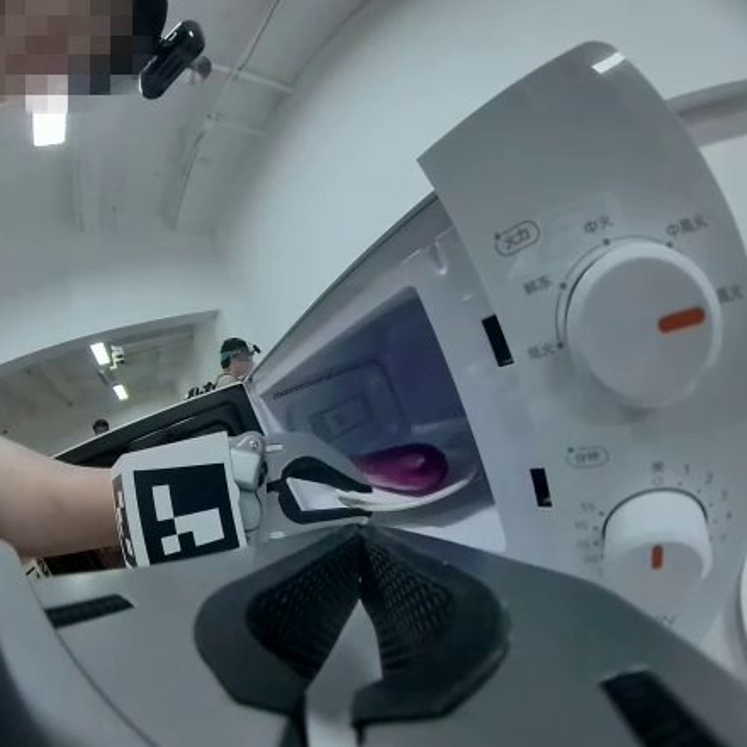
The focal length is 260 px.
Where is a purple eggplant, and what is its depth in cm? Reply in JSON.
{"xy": [416, 471], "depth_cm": 23.0}
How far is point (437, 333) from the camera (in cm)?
13.1
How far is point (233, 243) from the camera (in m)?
2.07
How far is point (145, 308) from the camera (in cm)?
180.0
